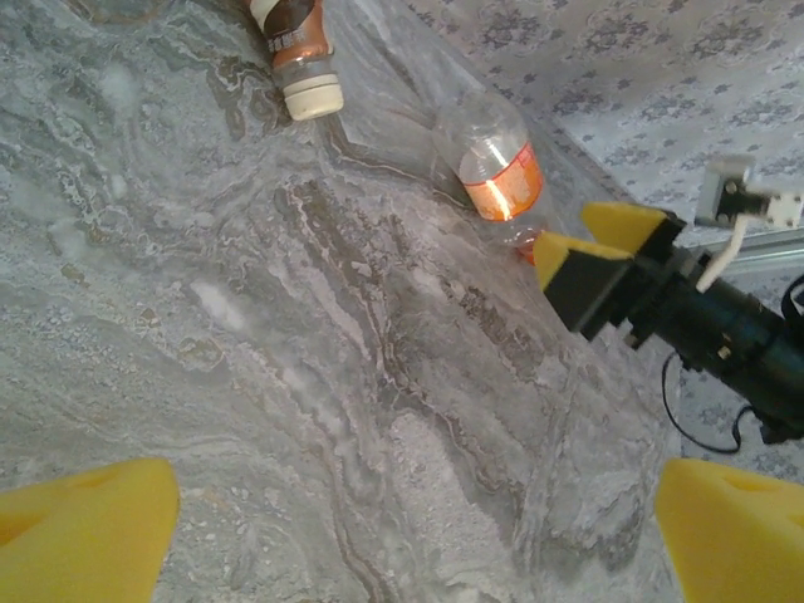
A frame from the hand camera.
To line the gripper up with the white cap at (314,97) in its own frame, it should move 5.5 centimetres to the left and 5.7 centimetres up.
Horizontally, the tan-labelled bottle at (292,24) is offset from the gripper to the left.
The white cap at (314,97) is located 23.7 centimetres from the end effector's fingertips.
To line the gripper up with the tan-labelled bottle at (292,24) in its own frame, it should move 6.5 centimetres to the left and 9.3 centimetres up.
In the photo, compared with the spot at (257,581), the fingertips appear higher.
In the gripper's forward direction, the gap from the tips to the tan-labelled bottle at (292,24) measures 22.4 centimetres.
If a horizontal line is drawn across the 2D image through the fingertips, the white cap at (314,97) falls above it.
